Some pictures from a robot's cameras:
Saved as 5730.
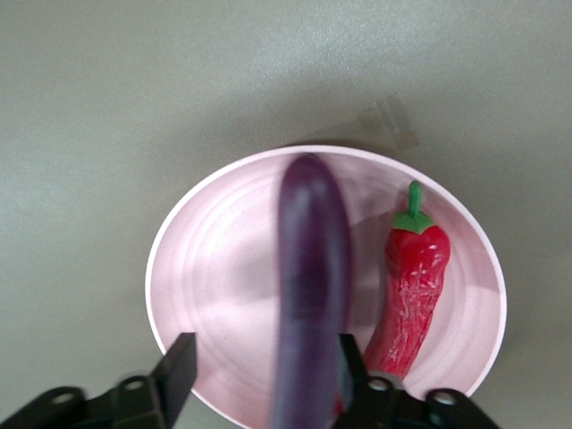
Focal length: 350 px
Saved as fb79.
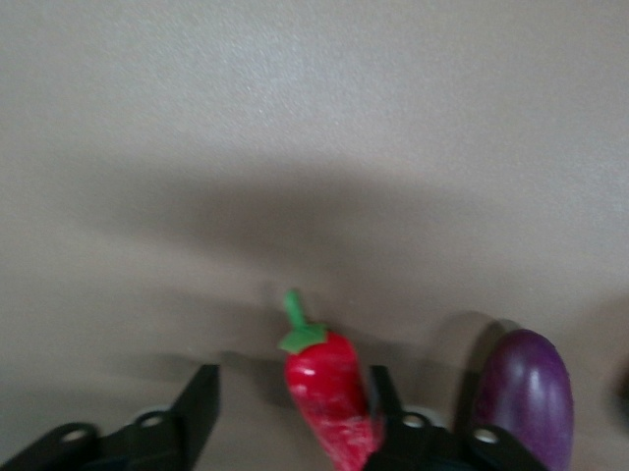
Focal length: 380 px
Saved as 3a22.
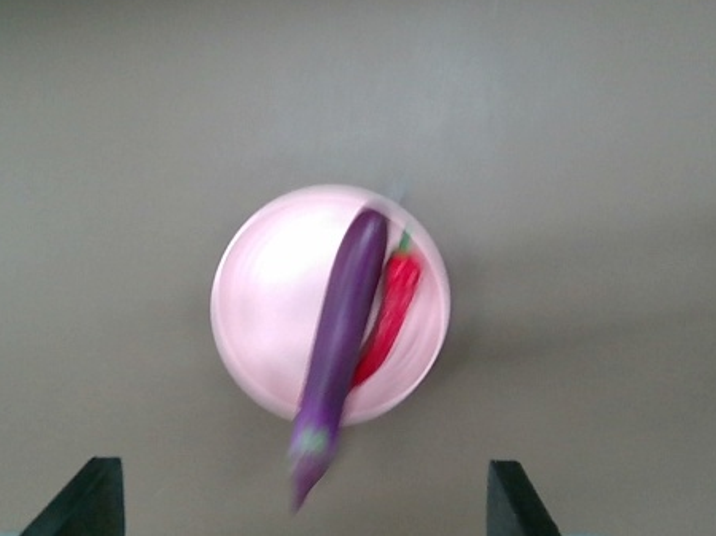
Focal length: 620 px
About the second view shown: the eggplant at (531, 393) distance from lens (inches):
5.6
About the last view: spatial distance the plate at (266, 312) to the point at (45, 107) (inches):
10.5
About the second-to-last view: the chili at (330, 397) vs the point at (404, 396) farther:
point at (404, 396)
